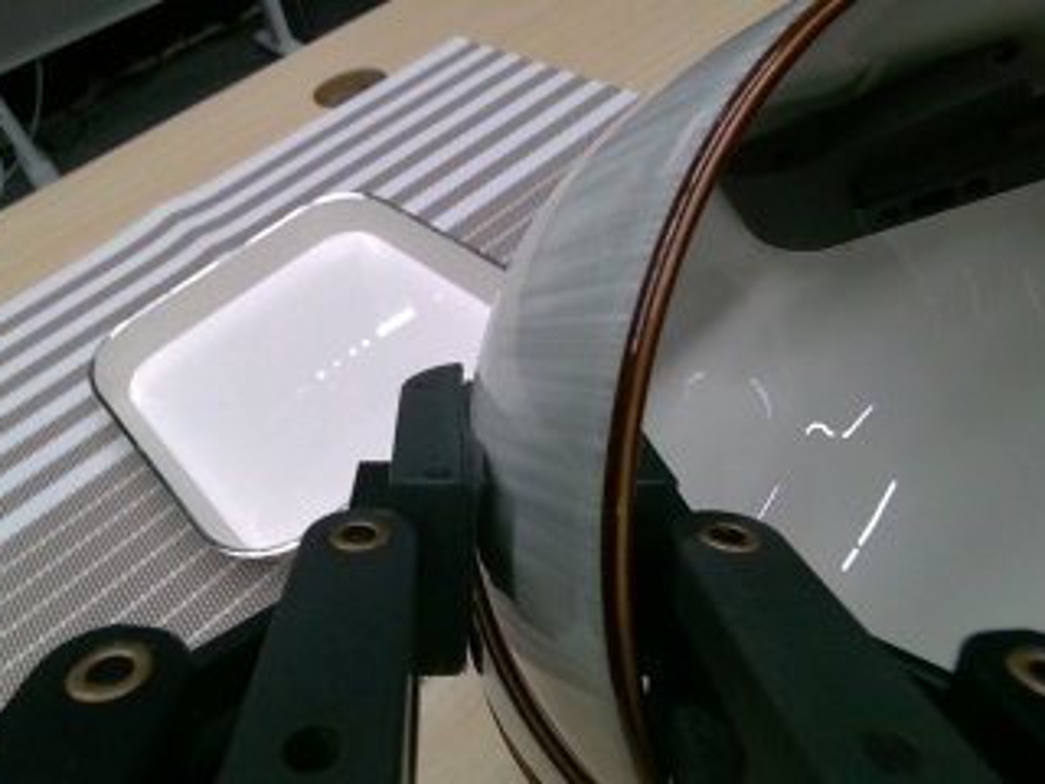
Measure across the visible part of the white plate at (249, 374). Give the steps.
True span ~ 15.1 cm
Opposite edges: (160, 471), (459, 245)
Span in pixels = sqrt((459 - 160)**2 + (471 - 245)**2) = 375 px
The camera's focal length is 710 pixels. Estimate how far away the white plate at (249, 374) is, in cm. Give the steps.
Distance from the camera = focal length * true span / span in pixels = 710 * 15.1 / 375 = 28.6 cm
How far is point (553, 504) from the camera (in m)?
0.075
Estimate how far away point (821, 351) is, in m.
0.156
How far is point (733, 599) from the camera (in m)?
0.061
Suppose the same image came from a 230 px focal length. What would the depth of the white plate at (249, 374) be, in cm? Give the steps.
Distance from the camera = focal length * true span / span in pixels = 230 * 15.1 / 375 = 9.3 cm
